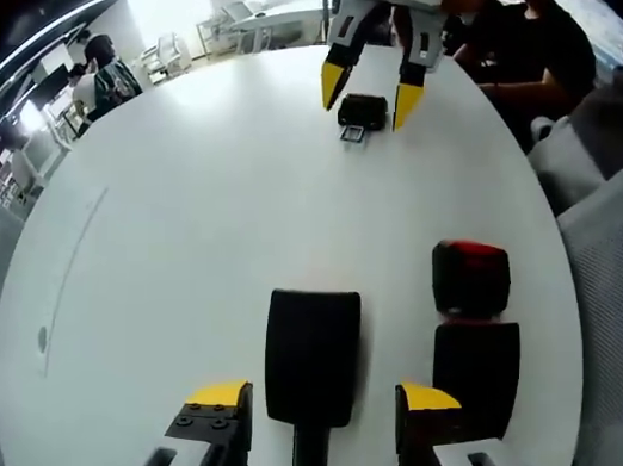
<question>Given the surface at [267, 280] and the surface at [315, 159], return the one farther from the camera.</question>
<answer>The surface at [315, 159] is further away.</answer>
<question>depth of the surface at [232, 365]</question>
<answer>Around 0.142 meters.</answer>
<question>How far off is the surface at [187, 124] from whoever took this picture?</question>
<answer>The camera is 0.317 meters from the surface at [187, 124].</answer>
<question>how far apart the surface at [349, 255] and the surface at [315, 159]</question>
<answer>I'd say 0.104 meters.</answer>
<question>If I'm looking through this camera, how far away is the surface at [251, 255]?</question>
<answer>Depth: 0.182 meters.</answer>
<question>the depth at the surface at [150, 432]?</question>
<answer>0.116 meters or so.</answer>
